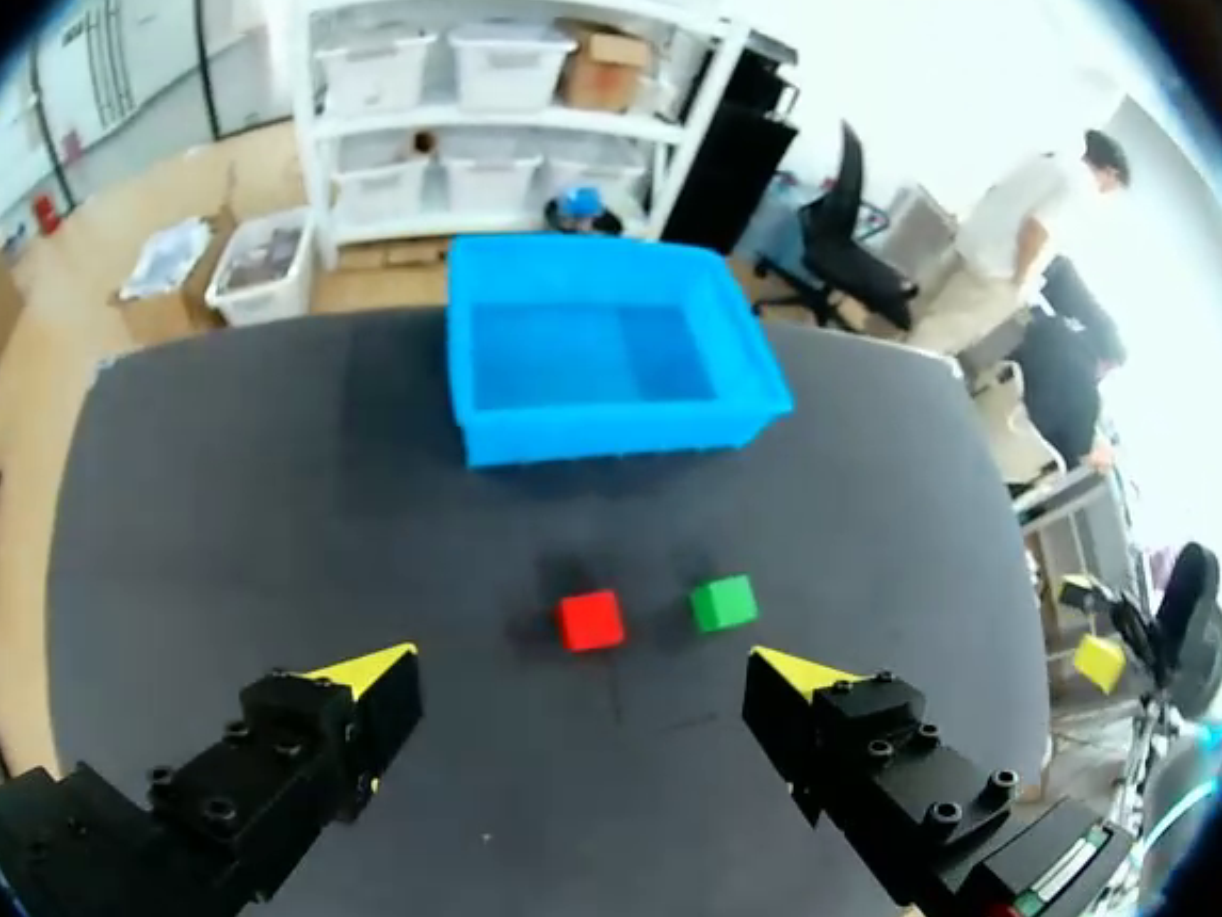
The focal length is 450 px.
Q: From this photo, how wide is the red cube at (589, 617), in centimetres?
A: 3.6 cm
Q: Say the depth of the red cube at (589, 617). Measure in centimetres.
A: 25.0 cm
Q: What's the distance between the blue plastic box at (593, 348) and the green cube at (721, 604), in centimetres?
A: 22.5 cm
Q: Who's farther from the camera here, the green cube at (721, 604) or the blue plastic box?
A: The blue plastic box
